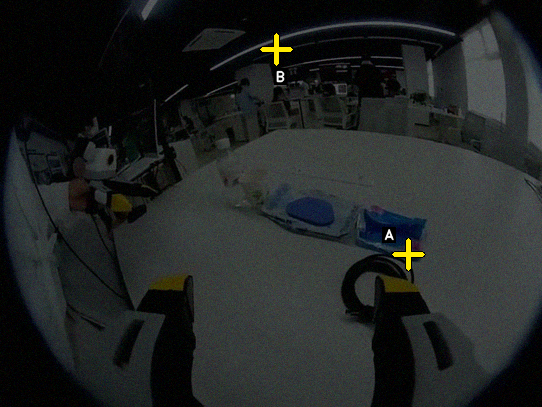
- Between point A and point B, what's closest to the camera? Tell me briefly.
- Point A is the nearer one.
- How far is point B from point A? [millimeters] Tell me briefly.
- Somewhere around 6144 mm.
